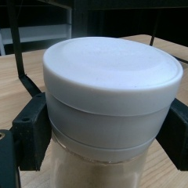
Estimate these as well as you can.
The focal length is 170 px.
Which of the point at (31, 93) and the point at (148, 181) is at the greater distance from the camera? the point at (31, 93)
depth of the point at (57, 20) 1.540 m
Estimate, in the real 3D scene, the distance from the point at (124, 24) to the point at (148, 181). 1.367 m
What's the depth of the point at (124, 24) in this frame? 1.360 m
